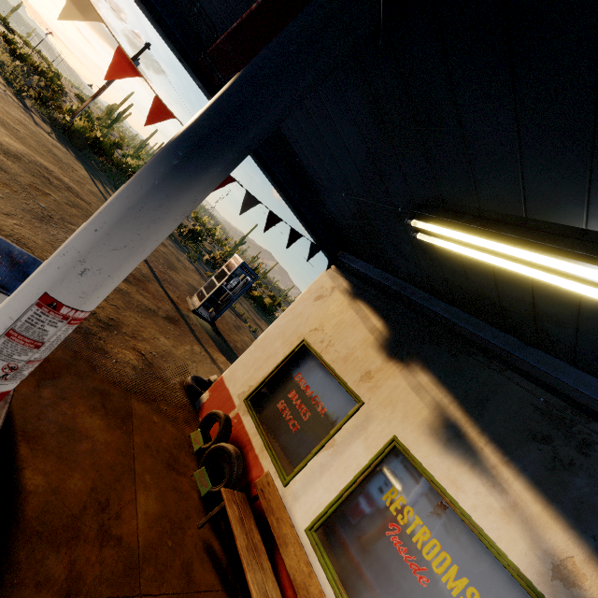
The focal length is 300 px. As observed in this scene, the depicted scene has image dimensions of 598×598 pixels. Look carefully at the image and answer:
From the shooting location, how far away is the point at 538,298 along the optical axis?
2.55m

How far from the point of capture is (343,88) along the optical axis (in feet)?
7.76

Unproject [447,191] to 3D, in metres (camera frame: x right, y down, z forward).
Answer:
(1.18, -0.86, 2.38)

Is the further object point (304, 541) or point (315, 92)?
point (304, 541)

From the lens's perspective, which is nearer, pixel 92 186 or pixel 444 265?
pixel 444 265

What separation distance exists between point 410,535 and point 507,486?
3.60 feet

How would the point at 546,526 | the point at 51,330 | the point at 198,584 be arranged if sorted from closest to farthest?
1. the point at 51,330
2. the point at 546,526
3. the point at 198,584

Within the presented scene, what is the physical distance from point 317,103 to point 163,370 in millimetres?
5579

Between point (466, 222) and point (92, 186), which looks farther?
point (92, 186)

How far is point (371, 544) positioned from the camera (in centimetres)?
324

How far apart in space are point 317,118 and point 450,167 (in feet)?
4.90

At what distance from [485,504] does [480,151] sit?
3.14m

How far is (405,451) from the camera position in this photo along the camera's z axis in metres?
3.49

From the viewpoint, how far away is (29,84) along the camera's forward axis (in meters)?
25.5

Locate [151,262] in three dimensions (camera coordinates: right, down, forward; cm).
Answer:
(-605, -152, 1230)

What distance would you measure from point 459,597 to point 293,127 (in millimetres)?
4982

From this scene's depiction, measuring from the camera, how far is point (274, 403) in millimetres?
5074

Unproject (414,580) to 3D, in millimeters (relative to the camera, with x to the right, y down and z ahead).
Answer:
(1116, 2725, 2893)

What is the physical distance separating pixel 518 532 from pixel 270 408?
3.41 meters

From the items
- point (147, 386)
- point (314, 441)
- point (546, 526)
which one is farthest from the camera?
point (147, 386)

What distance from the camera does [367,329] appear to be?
481cm

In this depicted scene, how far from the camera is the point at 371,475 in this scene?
362 cm

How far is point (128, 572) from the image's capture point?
2.74 m
